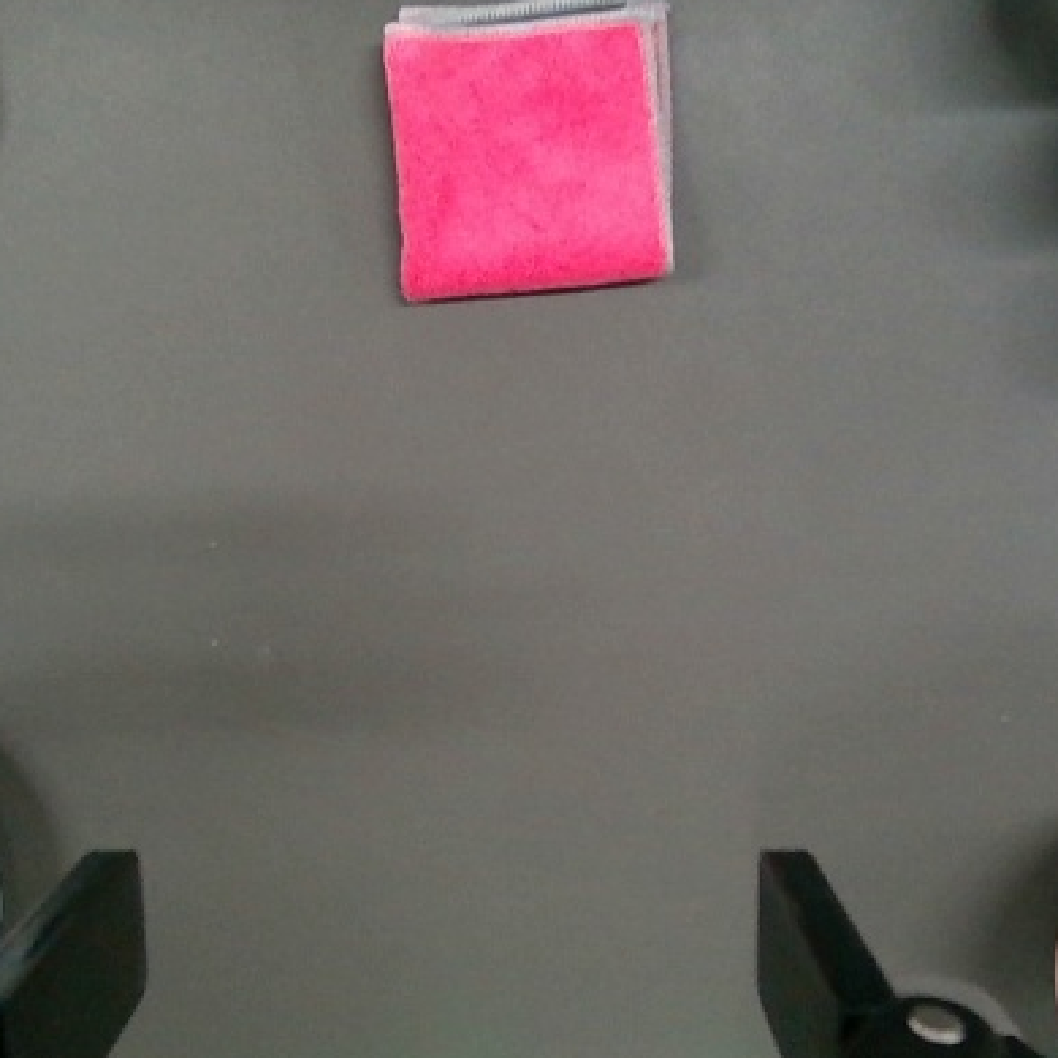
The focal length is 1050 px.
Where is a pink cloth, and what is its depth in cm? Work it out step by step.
Location: (530, 107)
Endpoints: (523, 3), (545, 289)
Size in the image = √((545 - 523)² + (289 - 3)²) = 287 px
Actual size ≈ 12.2 cm
Distance from the camera = focal length · actual size / size in the image = 1050 · 12.2 / 287 = 44.6 cm
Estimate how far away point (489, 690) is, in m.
0.536
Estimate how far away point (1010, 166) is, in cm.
46.7
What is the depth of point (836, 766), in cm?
54.3
